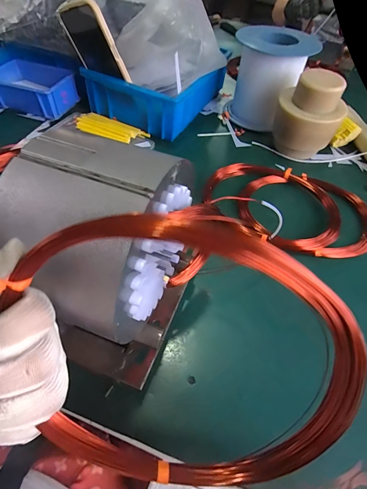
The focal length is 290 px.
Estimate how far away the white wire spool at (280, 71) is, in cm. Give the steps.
Edges: (267, 25), (267, 132)
Actual span: about 20.8 cm
Span in pixels = 132 - 25 = 107 px
Distance from the camera = focal length * actual span / span in pixels = 290 * 20.8 / 107 = 56.4 cm
